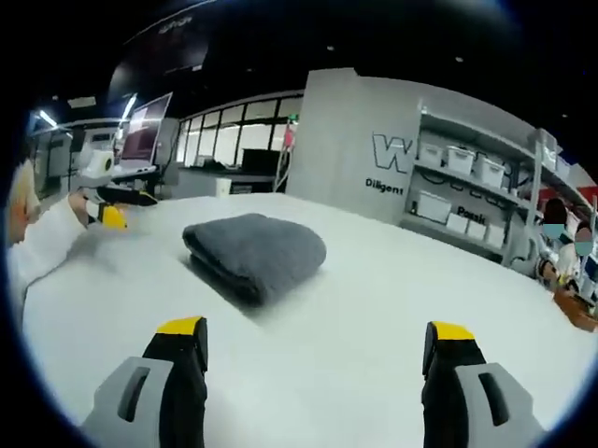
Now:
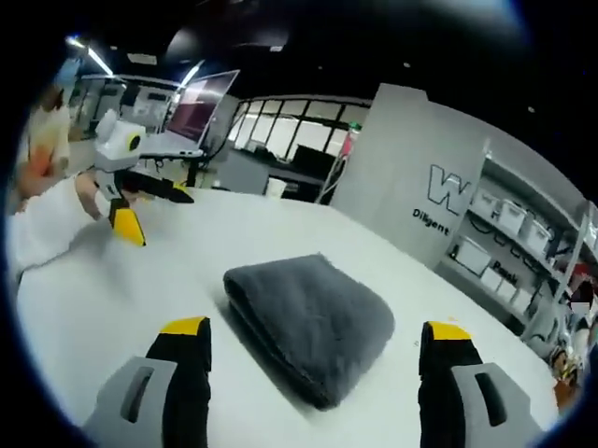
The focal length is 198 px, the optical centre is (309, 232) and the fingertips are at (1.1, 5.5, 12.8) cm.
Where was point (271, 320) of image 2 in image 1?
[218, 252]
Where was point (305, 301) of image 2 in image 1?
[245, 238]
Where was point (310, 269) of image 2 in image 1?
[249, 220]
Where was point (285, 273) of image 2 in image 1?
[228, 224]
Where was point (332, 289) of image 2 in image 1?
[267, 228]
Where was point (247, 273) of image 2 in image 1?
[199, 226]
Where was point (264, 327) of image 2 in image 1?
[214, 255]
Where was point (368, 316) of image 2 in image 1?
[300, 241]
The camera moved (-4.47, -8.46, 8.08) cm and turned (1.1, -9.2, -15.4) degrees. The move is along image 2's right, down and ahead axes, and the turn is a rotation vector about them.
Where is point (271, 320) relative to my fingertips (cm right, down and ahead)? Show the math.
In image 1: (218, 252)
Lens distortion: too large to triangulate
Depth by eye ≈ 17.7 cm
Right of the camera ≈ -3.7 cm
Down from the camera ≈ 8.6 cm
From the fingertips = (right, down, depth) - fingertips = (-3.7, 8.6, 17.7) - (1.1, 5.5, 12.8) = (-4.8, 3.1, 4.9) cm
Between the fingers? no
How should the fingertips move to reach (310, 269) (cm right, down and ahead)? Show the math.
In image 1: (249, 220)
Lens distortion: small
With the camera's turn undone = (249, 220) rotated by (-1.1, 9.2, 15.4) degrees = (287, 213)
Shift in y = 213 - 269 = -56 px
Pixels from centre = 213 - 232 = -19 px
Depth = (focal length · move down - pixels from centre · move ahead) / shift = (198 · (-8.46) - (-19) · 8.08) / (-56) = (-1675.08 - (-153.52)) / (-56) = -1521.56 / (-56) = 27.2 cm
Right of the camera = (x - centre x) · depth / focal length = (310 - 309) · 27.2 / 198 = 0.1 cm
Down from the camera = (y - centre y) · depth / focal length = (269 - 232) · 27.2 / 198 = 5.1 cm
From the fingertips = (right, down, depth) - fingertips = (0.1, 5.1, 27.2) - (1.1, 5.5, 12.8) = (-1.0, -0.4, 14.4) cm
Between the fingers? no
